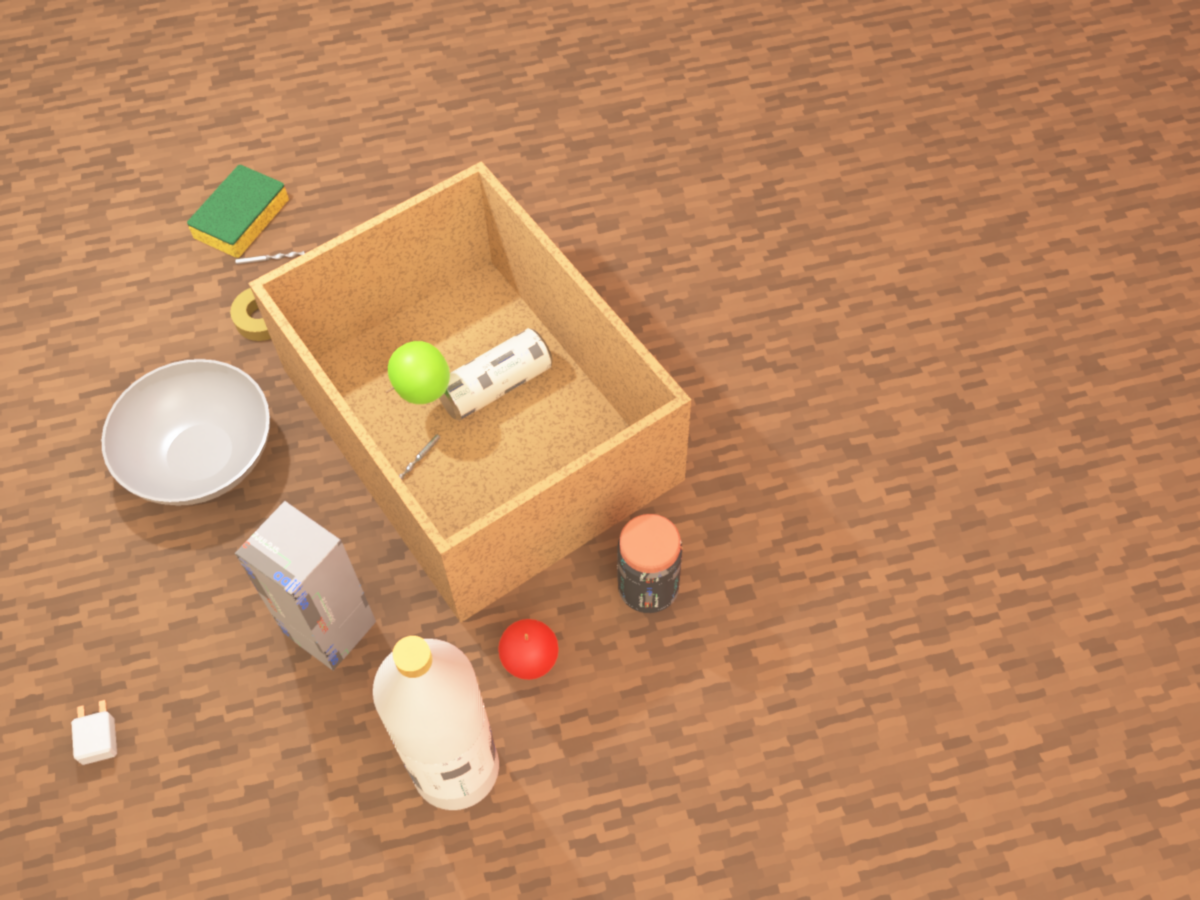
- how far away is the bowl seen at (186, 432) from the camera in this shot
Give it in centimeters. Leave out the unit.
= 150
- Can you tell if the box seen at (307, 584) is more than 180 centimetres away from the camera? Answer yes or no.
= no
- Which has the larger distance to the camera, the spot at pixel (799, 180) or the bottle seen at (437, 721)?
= spot at pixel (799, 180)
